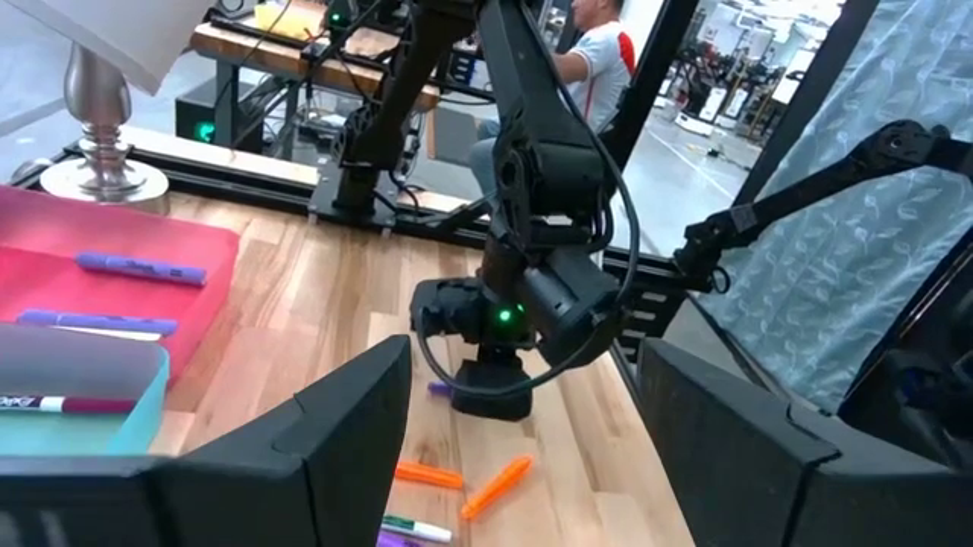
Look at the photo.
Q1. Moving the center of a region of interest from the orange marker at [508, 477] over to the pink marker at [63, 404], is the horizontal move to the right or left?
a: right
b: left
A1. b

Q2. If a push sent the orange marker at [508, 477] sliding toward the pink marker at [63, 404], which direction would it head from the camera's viewpoint, left or right?
a: right
b: left
A2. b

